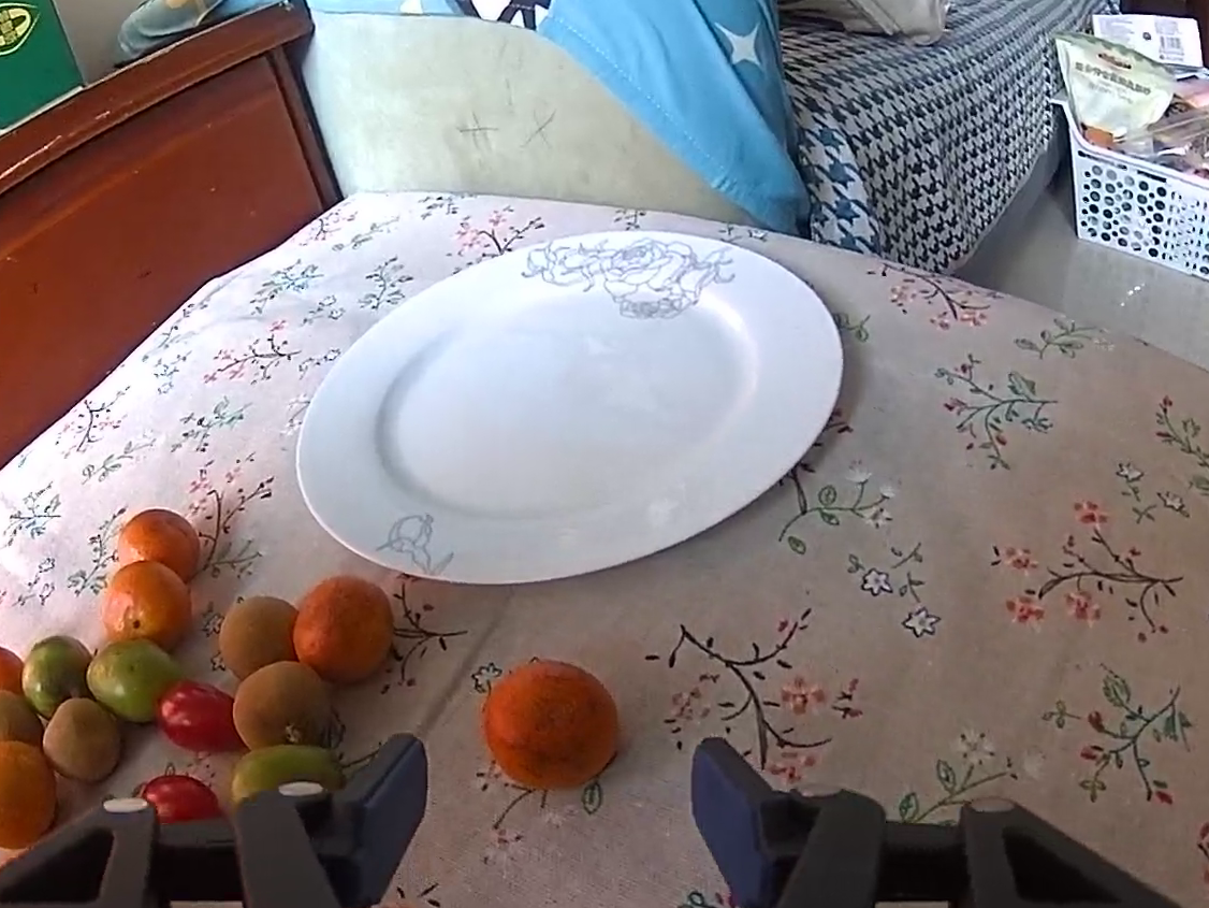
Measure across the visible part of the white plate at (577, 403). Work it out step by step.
Real size ≈ 20.0 cm
Edges: (299, 483), (837, 331)
Size in pixels = √((837 − 299)² + (483 − 331)²) = 559 px
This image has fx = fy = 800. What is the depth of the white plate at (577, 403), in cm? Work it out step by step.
Distance from the camera = focal length × real size ÷ size in pixels = 800 × 20.0 ÷ 559 = 28.6 cm
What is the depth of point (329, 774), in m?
0.19
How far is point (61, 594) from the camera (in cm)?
29.5
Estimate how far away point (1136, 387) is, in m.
0.23
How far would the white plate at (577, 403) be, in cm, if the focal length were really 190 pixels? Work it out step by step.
Distance from the camera = focal length × real size ÷ size in pixels = 190 × 20.0 ÷ 559 = 6.8 cm
